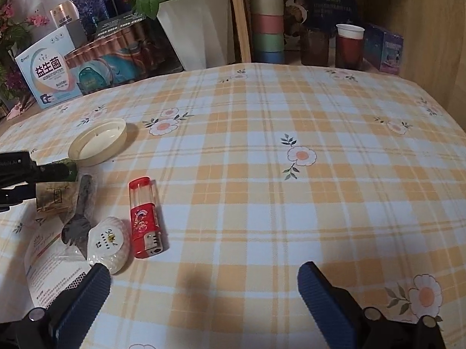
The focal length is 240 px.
Input: Tell me the width of the red lighter in the real world.
Output: 2 cm.
